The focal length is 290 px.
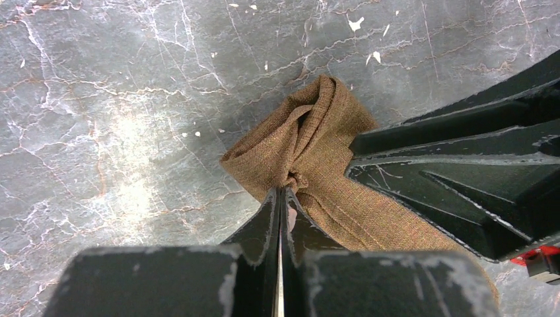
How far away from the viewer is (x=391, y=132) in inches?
5.51

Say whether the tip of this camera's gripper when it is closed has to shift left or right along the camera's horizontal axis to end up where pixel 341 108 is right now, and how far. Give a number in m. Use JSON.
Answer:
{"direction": "right", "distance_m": 0.033}

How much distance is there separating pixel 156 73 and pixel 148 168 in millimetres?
53

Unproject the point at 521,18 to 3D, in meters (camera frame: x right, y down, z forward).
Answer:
(0.180, -0.107, 0.215)

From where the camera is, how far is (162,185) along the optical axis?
0.541ft

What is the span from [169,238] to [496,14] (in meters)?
0.275

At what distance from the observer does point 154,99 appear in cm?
15.4

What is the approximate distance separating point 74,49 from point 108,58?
1.5 centimetres

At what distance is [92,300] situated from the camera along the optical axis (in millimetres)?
30

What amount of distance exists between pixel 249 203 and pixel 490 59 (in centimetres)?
21.0

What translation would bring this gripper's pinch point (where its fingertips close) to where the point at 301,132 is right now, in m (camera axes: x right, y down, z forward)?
(0.011, -0.033, 0.006)

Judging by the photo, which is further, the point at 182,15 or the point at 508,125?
the point at 182,15

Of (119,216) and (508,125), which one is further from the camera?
(119,216)

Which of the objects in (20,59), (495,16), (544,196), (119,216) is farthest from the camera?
(495,16)

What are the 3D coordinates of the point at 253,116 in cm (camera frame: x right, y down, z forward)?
(-1.8, -2.6, 17.2)

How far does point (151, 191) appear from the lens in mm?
164

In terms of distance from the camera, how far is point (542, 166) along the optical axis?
0.103 meters

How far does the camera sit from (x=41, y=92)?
13.8cm

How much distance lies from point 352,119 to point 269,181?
0.060 m

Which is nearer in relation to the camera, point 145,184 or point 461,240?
point 461,240

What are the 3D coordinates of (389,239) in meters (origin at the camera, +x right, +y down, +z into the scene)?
(0.073, 0.056, 0.199)

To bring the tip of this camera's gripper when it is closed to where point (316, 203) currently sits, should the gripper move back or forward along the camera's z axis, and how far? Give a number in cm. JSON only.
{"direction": "forward", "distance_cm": 3.2}

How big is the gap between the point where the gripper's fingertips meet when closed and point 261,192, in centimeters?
1.1

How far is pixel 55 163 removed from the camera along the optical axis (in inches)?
5.77

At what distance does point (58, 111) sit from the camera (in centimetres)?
14.2

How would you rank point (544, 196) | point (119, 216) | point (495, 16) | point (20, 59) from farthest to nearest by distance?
point (495, 16) → point (119, 216) → point (20, 59) → point (544, 196)

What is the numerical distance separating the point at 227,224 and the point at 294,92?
3.65 inches
